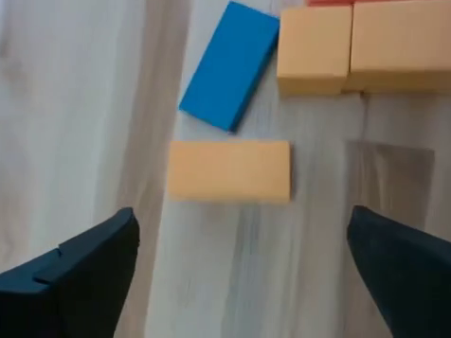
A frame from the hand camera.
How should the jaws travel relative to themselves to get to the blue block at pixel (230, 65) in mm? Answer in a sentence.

Relative to the gripper's fingertips, the blue block at pixel (230, 65) is positioned 3 millimetres to the left, 52 millimetres up and 57 millimetres forward.

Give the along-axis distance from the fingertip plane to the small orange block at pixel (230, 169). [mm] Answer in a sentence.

Along the gripper's pointing direction, the small orange block at pixel (230, 169) lies ahead of the fingertips by 33 millimetres.

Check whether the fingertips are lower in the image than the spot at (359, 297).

No.

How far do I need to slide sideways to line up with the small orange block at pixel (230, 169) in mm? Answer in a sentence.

The side-to-side move that centers the gripper on the small orange block at pixel (230, 169) is 3 millimetres to the left.

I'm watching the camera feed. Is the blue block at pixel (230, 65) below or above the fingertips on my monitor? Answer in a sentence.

The blue block at pixel (230, 65) appears above the fingertips in the photo.

